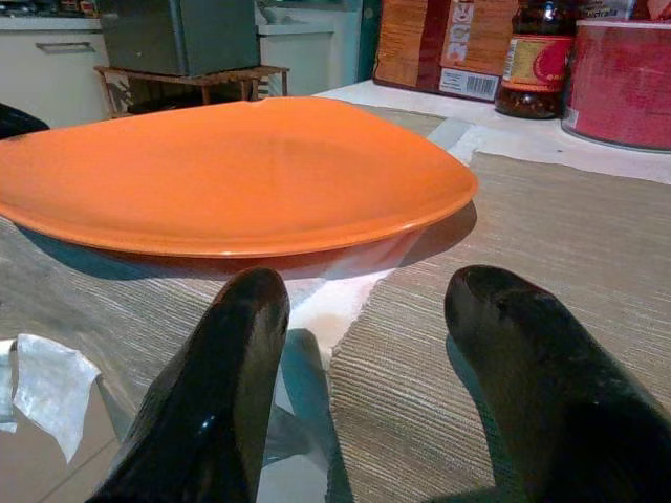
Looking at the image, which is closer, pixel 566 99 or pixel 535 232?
pixel 535 232

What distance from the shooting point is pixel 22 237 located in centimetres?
18.5

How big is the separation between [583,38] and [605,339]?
30.8cm

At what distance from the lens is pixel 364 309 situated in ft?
0.440

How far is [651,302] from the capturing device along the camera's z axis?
5.66 inches

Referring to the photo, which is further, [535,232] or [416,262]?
[535,232]

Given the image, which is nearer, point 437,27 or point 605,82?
point 605,82

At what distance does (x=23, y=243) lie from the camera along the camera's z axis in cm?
18.6

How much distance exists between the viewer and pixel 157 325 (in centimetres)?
15.2

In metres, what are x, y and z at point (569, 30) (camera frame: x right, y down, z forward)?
(0.208, -0.191, 0.372)

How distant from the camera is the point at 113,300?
0.161 m

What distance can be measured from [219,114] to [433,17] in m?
0.288

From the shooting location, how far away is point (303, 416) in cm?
13.3

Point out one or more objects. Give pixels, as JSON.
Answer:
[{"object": "plate", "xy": [231, 173]}]

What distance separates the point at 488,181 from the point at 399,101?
25.0cm

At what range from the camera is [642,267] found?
16.4 cm

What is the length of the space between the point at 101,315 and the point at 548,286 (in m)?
0.171

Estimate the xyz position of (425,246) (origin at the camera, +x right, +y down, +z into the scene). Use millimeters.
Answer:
(37, 0, 170)
